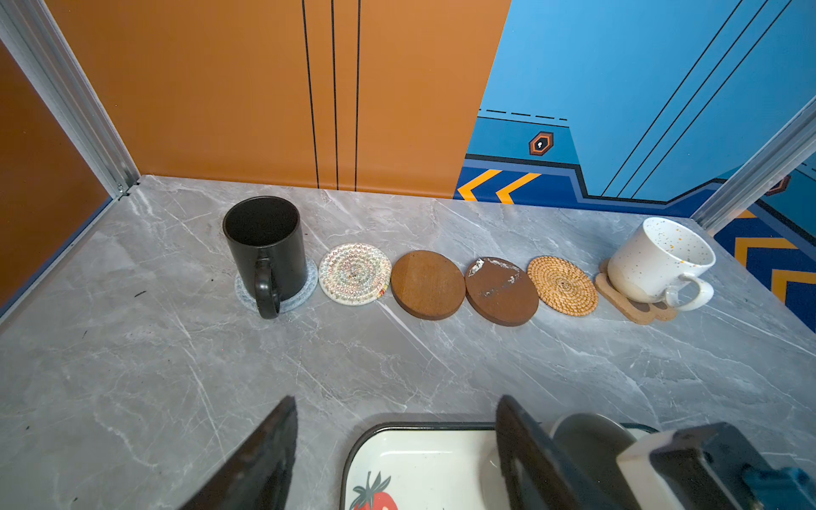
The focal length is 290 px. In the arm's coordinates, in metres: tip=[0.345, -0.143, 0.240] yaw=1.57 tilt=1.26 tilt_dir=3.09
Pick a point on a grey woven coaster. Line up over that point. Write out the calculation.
Grey woven coaster: at (287, 305)
Going straight down, the gripper lands at: (355, 505)
Error right in the picture: about -0.104 m
Error up in the picture: about 0.182 m
Picture right, in the arm's axes = (cos(yaw), sin(yaw)) = (cos(1.57), sin(1.57)) = (0.001, 1.000)
Picture up, in the arm's axes = (-sin(yaw), cos(yaw)) = (-1.000, 0.001)
Move = error right * picture right + error up * picture up = -0.104 * (0.001, 1.000) + 0.182 * (-1.000, 0.001) = (-0.182, -0.104) m
Goal = tip + move = (0.345, -0.143) + (-0.182, -0.104) = (0.163, -0.247) m
Length of the move = sqrt((-0.182)^2 + (-0.104)^2) = 0.210 m
Lined up already (within 0.02 m)? 0.210 >= 0.02, so no
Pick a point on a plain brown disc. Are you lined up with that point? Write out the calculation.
Plain brown disc: at (426, 279)
Going straight down, the gripper lands at: (355, 505)
Error right in the picture: about 0.078 m
Error up in the picture: about 0.234 m
Picture right, in the arm's axes = (cos(yaw), sin(yaw)) = (cos(1.57), sin(1.57)) = (0.001, 1.000)
Picture up, in the arm's axes = (-sin(yaw), cos(yaw)) = (-1.000, 0.001)
Move = error right * picture right + error up * picture up = 0.078 * (0.001, 1.000) + 0.234 * (-1.000, 0.001) = (-0.234, 0.078) m
Goal = tip + move = (0.345, -0.143) + (-0.234, 0.078) = (0.111, -0.065) m
Length of the move = sqrt((-0.234)^2 + 0.078^2) = 0.247 m
Lined up (within 0.02 m)? 0.247 >= 0.02, so no
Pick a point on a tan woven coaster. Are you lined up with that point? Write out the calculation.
Tan woven coaster: at (565, 287)
Going straight down, the gripper lands at: (355, 505)
Error right in the picture: about 0.299 m
Error up in the picture: about 0.242 m
Picture right, in the arm's axes = (cos(yaw), sin(yaw)) = (cos(1.57), sin(1.57)) = (0.001, 1.000)
Picture up, in the arm's axes = (-sin(yaw), cos(yaw)) = (-1.000, 0.001)
Move = error right * picture right + error up * picture up = 0.299 * (0.001, 1.000) + 0.242 * (-1.000, 0.001) = (-0.242, 0.299) m
Goal = tip + move = (0.345, -0.143) + (-0.242, 0.299) = (0.103, 0.156) m
Length of the move = sqrt((-0.242)^2 + 0.299^2) = 0.385 m
Lined up (within 0.02 m)? 0.385 >= 0.02, so no
